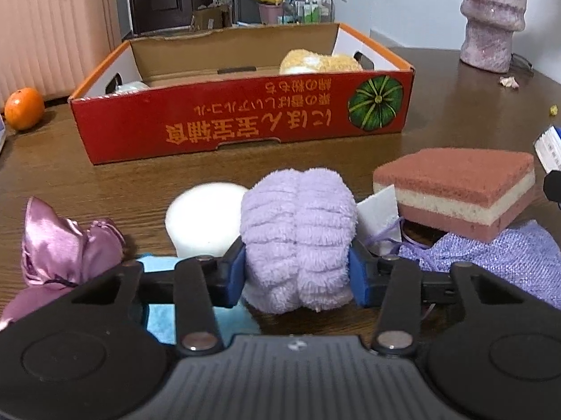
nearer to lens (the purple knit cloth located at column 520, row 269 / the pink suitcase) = the purple knit cloth
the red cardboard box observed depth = 297 mm
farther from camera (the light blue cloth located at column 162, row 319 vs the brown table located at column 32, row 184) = the brown table
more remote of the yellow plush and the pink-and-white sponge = the yellow plush
